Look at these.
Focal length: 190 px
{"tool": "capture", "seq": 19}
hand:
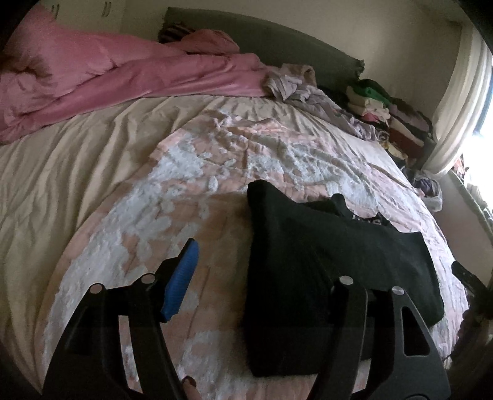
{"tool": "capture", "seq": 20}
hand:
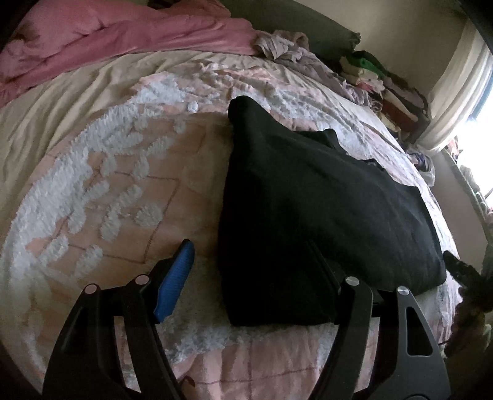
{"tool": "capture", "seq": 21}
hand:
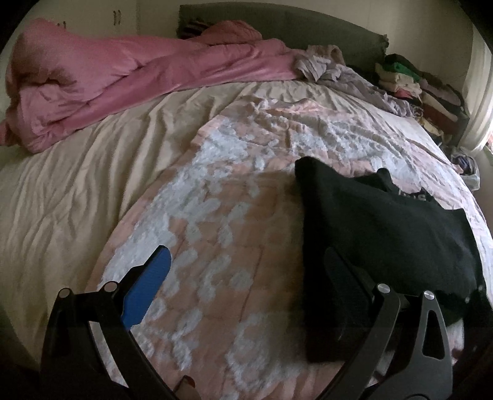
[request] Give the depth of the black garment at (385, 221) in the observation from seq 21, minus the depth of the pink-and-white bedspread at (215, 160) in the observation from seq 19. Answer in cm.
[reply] -14.9cm
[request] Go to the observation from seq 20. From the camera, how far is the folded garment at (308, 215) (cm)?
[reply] around 12.7cm
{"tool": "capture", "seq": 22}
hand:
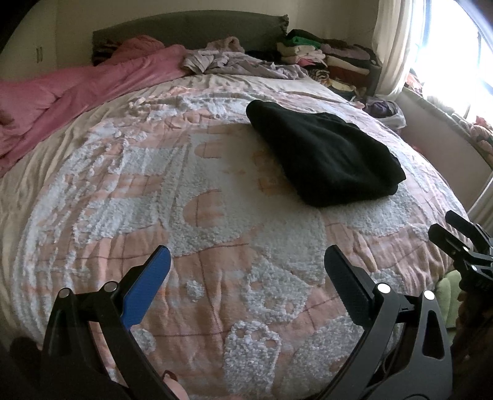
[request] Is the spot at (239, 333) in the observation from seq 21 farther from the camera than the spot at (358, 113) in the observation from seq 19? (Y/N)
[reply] N
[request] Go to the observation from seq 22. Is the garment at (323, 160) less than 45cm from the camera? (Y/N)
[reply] Y
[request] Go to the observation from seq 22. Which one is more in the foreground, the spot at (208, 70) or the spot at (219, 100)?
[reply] the spot at (219, 100)
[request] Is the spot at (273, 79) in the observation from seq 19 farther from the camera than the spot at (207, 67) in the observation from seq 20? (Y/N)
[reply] Y
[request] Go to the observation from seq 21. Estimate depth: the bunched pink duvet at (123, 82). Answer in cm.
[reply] around 42.1cm
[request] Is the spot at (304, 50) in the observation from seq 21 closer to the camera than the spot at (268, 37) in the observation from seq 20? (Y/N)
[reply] N
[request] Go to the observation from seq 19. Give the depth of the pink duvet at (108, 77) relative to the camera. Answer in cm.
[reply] around 38.7cm
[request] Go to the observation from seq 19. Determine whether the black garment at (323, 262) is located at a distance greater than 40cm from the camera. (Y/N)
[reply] N
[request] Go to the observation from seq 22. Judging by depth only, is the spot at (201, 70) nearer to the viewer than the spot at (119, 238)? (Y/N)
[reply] N
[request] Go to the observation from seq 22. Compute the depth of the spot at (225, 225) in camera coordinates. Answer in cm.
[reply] around 18.9cm
